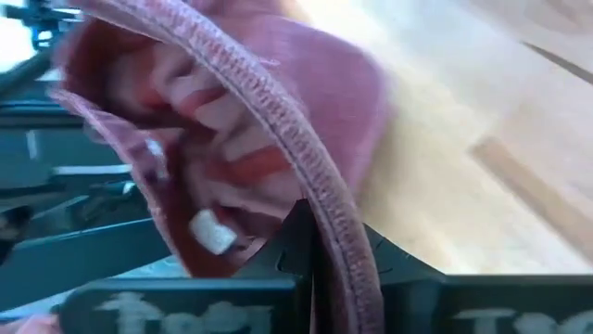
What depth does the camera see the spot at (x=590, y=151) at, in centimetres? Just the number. 10.4
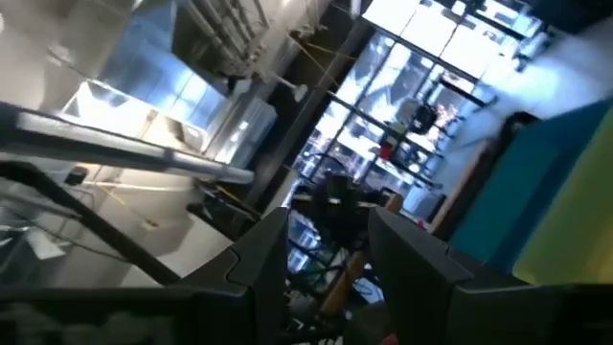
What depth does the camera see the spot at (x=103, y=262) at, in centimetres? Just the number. 346.2
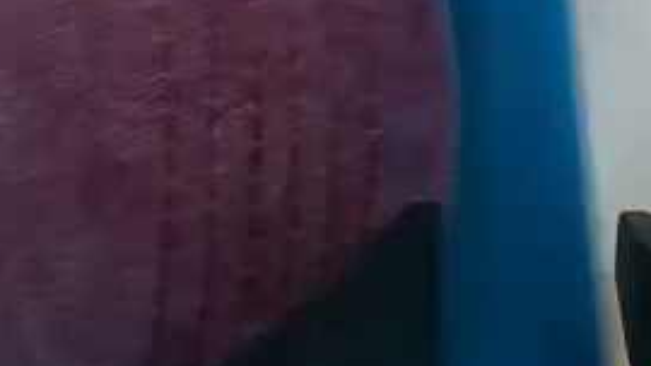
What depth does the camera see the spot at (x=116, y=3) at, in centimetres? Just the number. 9.2
